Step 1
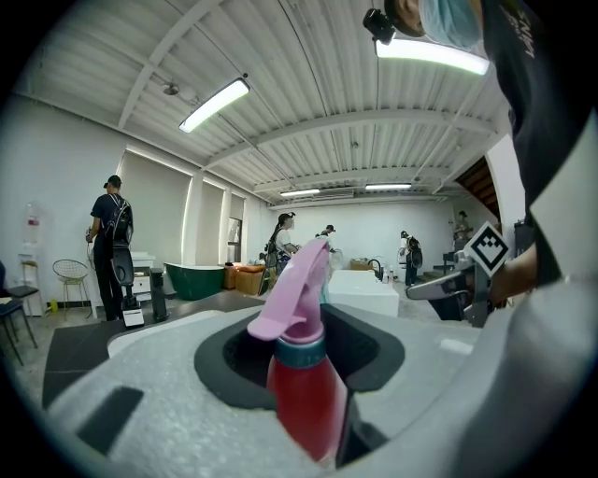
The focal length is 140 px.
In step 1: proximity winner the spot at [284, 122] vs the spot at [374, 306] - The spot at [374, 306]
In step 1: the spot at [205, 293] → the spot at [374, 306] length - 2.80 meters
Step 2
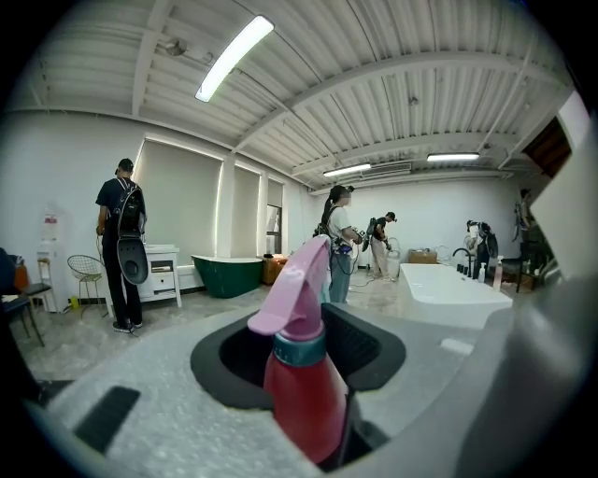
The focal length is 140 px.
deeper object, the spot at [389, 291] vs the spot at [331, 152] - The spot at [331, 152]
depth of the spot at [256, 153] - 2.83 meters
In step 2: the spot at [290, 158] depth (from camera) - 3.30 meters
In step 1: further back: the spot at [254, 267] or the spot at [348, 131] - The spot at [254, 267]
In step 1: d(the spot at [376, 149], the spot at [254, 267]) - 3.51 meters
